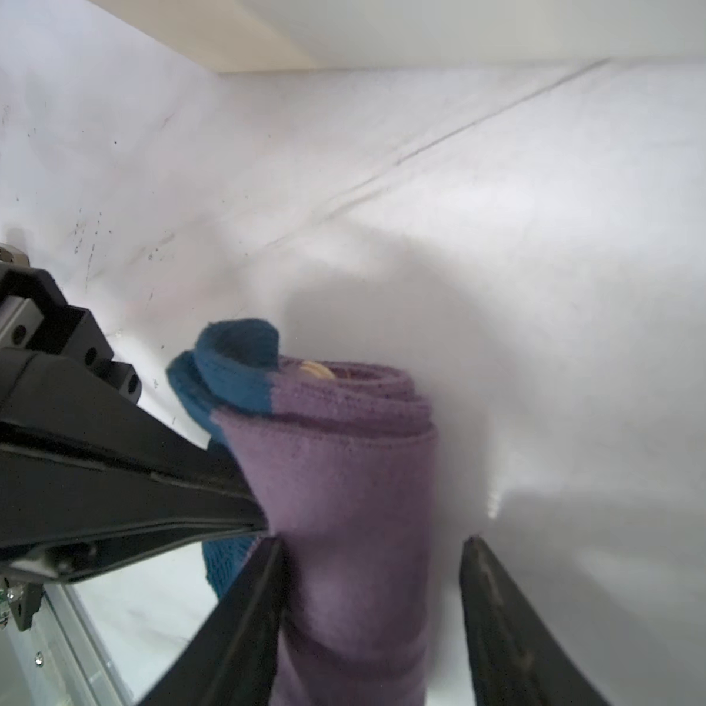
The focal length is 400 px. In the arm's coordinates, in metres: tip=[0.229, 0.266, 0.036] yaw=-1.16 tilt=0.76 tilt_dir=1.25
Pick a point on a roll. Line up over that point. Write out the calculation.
Roll: at (345, 477)
Going straight down, the gripper lands at: (366, 560)
Gap right in the picture ≈ 0.003 m
Gap up in the picture ≈ 0.023 m
Picture right, in the arm's axes = (cos(yaw), sin(yaw)) = (cos(-1.16), sin(-1.16)) = (0.399, -0.917)
Picture up, in the arm's axes = (-sin(yaw), cos(yaw)) = (0.917, 0.399)
Move = gap right × picture right + gap up × picture up = 0.003 × (0.399, -0.917) + 0.023 × (0.917, 0.399) = (0.022, 0.006) m
New position = tip + move = (0.229, 0.266) + (0.022, 0.006) = (0.251, 0.272) m
Length of the move = √(0.022² + 0.006²) = 0.023 m
Already lined up (within 0.02 m)? 0.023 ≥ 0.02, so no
